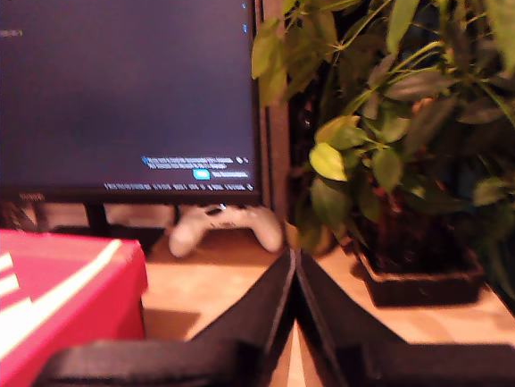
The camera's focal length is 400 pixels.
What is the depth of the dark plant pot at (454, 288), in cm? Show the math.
Physical size ≈ 12.3 cm
Edge pixels: (363, 274), (483, 278)
Apparent size = √((483 − 363)² + (278 − 274)²) = 120 px
Distance from the camera = focal length × physical size / apparent size = 400 × 12.3 / 120 = 41.0 cm
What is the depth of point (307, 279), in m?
0.107
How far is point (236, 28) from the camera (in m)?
0.404
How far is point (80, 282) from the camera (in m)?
0.322
